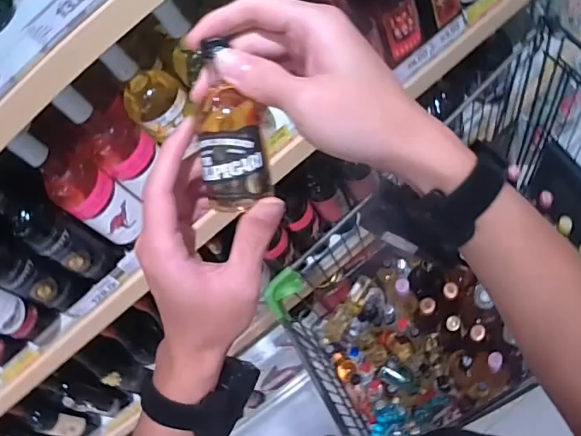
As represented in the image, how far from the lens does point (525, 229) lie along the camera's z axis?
0.28 meters

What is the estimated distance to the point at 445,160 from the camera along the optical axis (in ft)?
0.90

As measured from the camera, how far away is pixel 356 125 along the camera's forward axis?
0.27m

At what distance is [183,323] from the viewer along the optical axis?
32.1 centimetres

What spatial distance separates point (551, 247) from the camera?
0.28 meters

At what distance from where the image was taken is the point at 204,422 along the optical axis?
1.181 ft

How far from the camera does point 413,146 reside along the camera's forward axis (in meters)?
0.27

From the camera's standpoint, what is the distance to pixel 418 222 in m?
0.30

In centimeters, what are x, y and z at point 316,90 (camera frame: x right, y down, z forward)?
(1.5, -6.5, 26.5)

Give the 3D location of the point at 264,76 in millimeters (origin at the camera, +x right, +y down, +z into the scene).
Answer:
(-12, -78, 284)

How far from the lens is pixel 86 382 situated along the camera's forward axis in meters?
0.99
